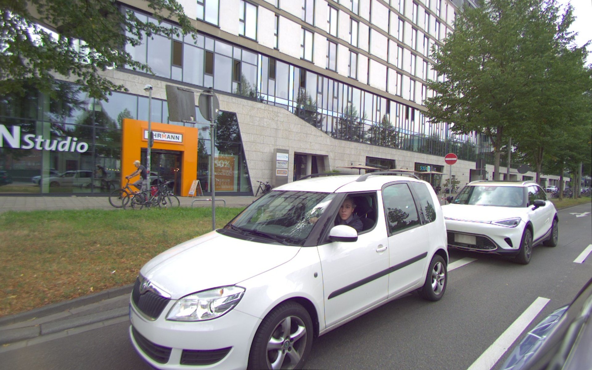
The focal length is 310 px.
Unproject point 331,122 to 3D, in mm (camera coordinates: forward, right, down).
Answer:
(27300, 3534, -5025)

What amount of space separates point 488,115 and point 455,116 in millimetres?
1686

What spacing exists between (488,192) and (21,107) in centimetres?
2664

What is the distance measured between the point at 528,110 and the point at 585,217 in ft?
21.0

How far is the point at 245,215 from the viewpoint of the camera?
3.67 metres

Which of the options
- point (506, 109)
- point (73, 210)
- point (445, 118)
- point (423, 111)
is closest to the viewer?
point (73, 210)

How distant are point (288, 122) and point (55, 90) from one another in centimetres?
1708

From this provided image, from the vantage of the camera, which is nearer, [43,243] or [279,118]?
[43,243]

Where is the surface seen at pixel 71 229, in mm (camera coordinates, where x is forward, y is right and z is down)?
(7115, -5139, 1076)

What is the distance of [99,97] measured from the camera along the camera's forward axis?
267 inches

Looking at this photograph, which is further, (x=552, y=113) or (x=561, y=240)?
(x=552, y=113)

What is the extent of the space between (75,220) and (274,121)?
1634 cm

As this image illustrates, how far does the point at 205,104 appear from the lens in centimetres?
595

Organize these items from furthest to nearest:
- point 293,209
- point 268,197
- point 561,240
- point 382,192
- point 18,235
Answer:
1. point 561,240
2. point 18,235
3. point 293,209
4. point 268,197
5. point 382,192

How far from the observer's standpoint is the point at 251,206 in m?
3.66

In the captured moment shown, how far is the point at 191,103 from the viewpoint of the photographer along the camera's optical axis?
18.2 feet

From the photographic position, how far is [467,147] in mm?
47230

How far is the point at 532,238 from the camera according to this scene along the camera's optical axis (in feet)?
19.5

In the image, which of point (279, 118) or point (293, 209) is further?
point (279, 118)

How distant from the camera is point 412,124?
36.1 meters

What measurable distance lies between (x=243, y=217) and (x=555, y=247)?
26.2 ft

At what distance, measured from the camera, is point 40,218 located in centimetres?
828

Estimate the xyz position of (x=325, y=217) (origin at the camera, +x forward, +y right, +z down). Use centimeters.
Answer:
(415, 45, 47)
